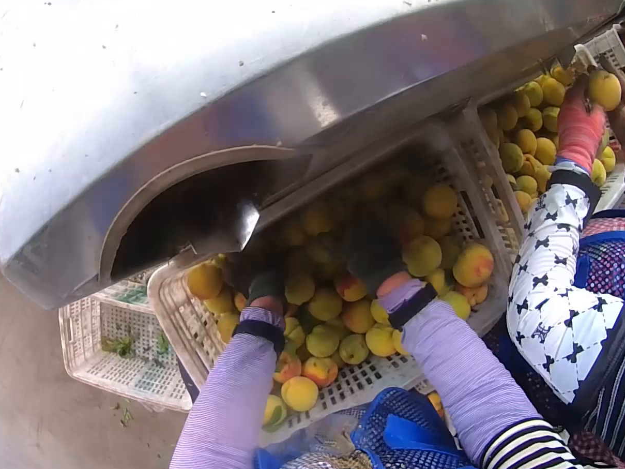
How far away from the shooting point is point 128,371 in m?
0.999

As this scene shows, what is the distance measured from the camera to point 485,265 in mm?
455

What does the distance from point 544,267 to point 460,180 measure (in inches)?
9.11

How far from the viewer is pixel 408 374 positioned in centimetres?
45.5

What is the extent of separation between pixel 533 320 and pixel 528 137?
57.8 cm

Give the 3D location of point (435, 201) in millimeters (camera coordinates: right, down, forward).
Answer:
(211, -55, 511)

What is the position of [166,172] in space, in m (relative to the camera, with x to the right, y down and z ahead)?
(-0.065, -0.028, 0.130)

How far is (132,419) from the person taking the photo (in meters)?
1.426

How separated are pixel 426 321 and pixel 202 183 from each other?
0.300 metres

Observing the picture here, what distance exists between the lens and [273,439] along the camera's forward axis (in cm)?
47.0

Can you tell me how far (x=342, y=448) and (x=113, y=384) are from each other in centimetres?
98.5

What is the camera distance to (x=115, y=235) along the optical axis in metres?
0.134

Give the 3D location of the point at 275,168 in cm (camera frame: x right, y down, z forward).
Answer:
(-3.9, -7.0, 33.0)

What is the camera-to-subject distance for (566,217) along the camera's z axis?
0.952ft

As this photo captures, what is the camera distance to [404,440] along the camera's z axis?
306 mm

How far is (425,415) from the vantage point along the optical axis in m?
0.397

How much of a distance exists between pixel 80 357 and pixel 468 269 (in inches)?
51.21

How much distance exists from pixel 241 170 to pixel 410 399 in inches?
15.62
